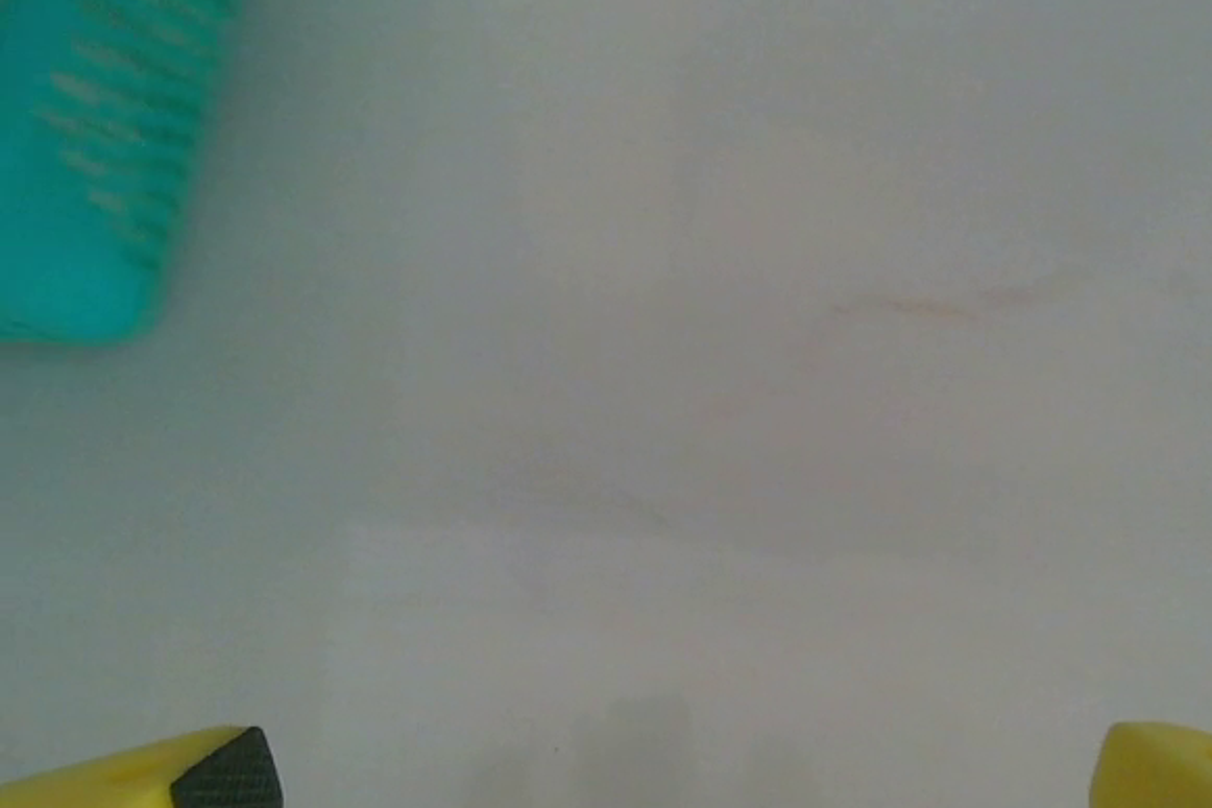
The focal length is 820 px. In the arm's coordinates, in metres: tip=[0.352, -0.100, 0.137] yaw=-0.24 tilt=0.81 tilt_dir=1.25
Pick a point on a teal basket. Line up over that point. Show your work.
Teal basket: pixel (94, 151)
Spot straight below the gripper: (641, 768)
Offset right in the image ≈ -0.128 m
Offset up in the image ≈ 0.130 m
Image right, in the arm's axes = (cos(yaw), sin(yaw)) = (cos(-0.24), sin(-0.24)) = (0.971, -0.238)
Image up, in the arm's axes = (-sin(yaw), cos(yaw)) = (0.238, 0.971)
Move = offset right × image right + offset up × image up = -0.128 × (0.971, -0.238) + 0.130 × (0.238, 0.971) = (-0.093, 0.157) m
Target = tip + move = (0.352, -0.100) + (-0.093, 0.157) = (0.259, 0.057) m
Length of the move = √((-0.093)² + 0.157²) = 0.182 m
Lined up before the move (within 0.02 m)? 0.182 ≥ 0.02, so no
